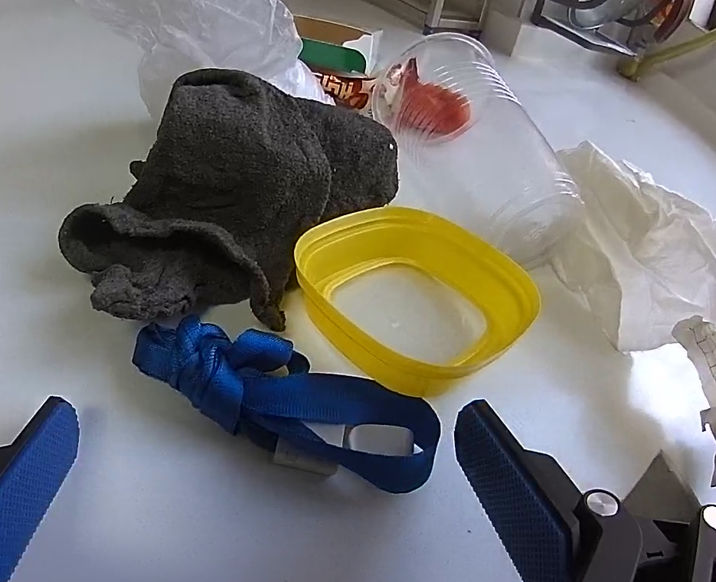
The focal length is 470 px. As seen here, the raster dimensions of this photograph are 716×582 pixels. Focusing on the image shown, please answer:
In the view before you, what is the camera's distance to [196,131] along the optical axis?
0.435ft

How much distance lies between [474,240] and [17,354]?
0.516 ft

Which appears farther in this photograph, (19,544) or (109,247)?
(109,247)

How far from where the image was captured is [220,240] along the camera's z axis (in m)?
0.126

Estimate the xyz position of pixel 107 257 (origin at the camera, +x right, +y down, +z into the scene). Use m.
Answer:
(-0.076, -0.010, 0.129)

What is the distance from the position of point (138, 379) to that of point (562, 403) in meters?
0.142

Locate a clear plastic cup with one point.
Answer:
(482, 142)

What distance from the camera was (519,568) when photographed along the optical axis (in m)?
0.079

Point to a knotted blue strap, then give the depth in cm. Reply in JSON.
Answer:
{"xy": [268, 394], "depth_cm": 11.4}

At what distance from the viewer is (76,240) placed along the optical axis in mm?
126

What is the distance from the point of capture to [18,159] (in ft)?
0.561

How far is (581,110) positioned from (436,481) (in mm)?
384

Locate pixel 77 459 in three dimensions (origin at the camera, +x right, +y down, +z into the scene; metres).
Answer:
(-0.072, 0.046, 0.102)

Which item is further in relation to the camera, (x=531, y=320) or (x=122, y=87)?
(x=122, y=87)

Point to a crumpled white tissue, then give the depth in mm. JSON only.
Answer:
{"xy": [643, 241], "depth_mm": 153}

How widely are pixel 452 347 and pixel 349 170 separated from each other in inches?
2.82

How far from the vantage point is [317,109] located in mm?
163

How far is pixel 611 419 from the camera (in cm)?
15.6

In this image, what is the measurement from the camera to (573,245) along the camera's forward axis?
0.605 ft

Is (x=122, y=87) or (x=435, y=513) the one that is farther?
(x=122, y=87)

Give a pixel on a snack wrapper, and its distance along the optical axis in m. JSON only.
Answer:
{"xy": [344, 80], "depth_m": 0.225}

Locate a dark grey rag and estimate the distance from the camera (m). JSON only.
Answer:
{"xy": [222, 195], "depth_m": 0.150}
